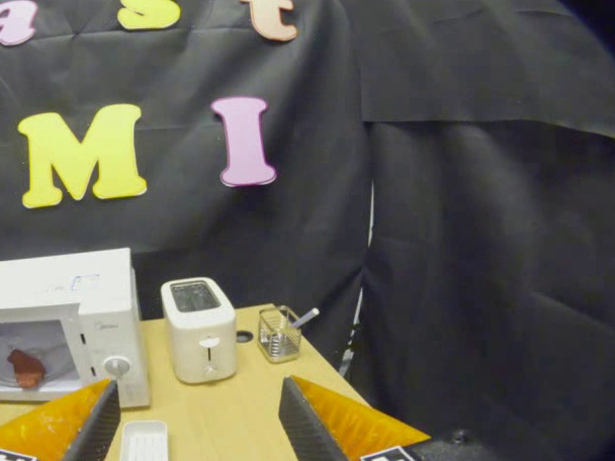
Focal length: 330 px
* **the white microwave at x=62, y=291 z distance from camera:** 38.4 centimetres
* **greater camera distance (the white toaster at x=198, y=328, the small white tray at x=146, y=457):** The white toaster
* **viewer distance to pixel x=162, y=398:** 48.3 centimetres
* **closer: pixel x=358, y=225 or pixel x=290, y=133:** Pixel x=290, y=133
